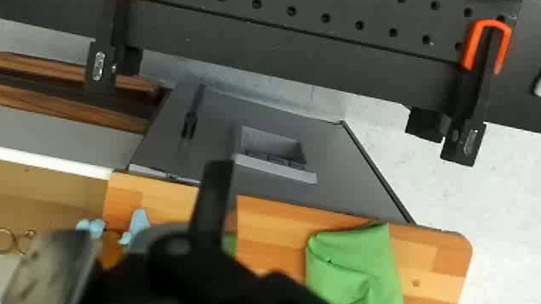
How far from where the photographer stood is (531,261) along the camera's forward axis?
51.28 inches

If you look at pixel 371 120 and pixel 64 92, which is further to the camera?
pixel 371 120

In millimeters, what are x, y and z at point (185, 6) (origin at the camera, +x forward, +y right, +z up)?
(514, -70, 121)

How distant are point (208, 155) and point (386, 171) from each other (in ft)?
1.89

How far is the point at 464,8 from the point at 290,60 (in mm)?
155

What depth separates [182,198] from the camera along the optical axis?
0.66 metres

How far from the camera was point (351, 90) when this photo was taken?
0.54m

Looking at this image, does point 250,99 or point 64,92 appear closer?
point 64,92

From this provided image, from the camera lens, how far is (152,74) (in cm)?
119.2

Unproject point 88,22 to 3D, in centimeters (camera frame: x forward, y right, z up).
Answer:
(53.3, -15.4, 11.0)

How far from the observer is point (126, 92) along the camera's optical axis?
3.519 ft

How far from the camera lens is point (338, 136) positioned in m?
1.07

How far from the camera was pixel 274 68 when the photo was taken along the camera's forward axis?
0.53 metres

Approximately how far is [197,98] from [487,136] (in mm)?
586

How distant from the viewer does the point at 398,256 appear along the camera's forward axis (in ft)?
2.22

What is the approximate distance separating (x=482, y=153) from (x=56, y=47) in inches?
33.55

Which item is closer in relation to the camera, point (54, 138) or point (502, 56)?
point (502, 56)

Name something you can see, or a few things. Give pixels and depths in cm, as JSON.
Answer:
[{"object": "cloth", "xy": [349, 265], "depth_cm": 66.6}]
